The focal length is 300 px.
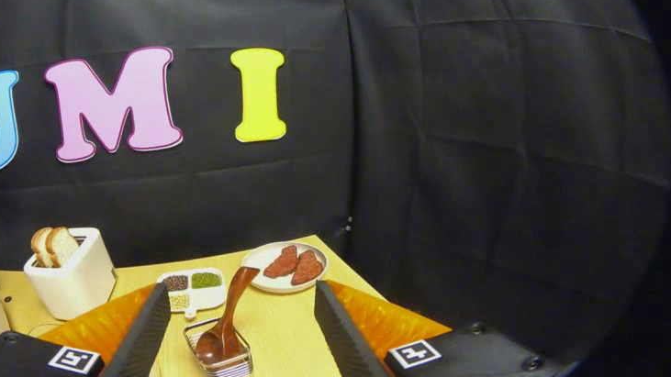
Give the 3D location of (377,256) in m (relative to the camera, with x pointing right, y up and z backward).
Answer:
(0.160, -0.268, -1.013)

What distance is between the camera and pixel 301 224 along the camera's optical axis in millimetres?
970

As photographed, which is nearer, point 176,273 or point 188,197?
point 176,273

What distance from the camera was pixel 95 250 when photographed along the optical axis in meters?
0.458

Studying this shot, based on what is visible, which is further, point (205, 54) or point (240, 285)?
point (205, 54)

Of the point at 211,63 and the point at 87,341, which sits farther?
the point at 211,63

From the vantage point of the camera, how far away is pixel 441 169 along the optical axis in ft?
2.627

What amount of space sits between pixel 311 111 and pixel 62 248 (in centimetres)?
78.7

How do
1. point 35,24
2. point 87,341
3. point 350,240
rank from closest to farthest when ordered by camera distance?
1. point 87,341
2. point 35,24
3. point 350,240

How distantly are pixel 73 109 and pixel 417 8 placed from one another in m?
1.015

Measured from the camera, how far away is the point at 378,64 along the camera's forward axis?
33.51 inches

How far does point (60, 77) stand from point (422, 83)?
996 millimetres

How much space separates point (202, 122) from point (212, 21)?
13.12 inches

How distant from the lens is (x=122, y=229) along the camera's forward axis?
2.151 ft

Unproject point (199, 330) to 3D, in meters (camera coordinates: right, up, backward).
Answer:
(-0.198, -0.278, -0.401)

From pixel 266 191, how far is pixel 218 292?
1.297ft

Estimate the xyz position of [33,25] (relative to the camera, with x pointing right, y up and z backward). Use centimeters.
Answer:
(-74.5, 48.7, -33.1)

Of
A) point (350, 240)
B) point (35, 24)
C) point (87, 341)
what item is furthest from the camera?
point (350, 240)

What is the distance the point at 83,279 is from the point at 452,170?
91.5 cm

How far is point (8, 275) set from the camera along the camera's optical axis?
0.401 meters

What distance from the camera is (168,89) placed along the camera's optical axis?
0.626 m

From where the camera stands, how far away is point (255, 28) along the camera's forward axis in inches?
27.91

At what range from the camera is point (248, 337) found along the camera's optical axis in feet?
1.492
